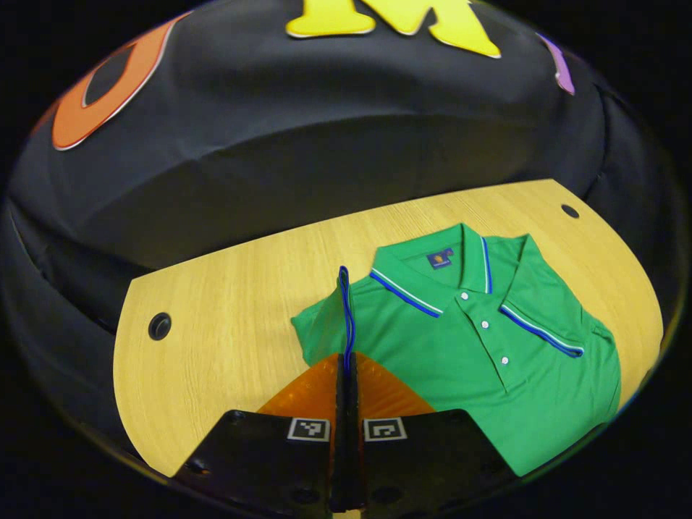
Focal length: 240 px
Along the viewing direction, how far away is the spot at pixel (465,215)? around 338 millimetres
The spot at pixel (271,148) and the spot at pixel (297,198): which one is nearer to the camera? the spot at pixel (271,148)
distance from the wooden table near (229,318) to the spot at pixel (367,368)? around 211 millimetres
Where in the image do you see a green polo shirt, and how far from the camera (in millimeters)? (468,354), 188 millimetres
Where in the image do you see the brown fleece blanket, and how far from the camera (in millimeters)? I don't see any brown fleece blanket in this image.
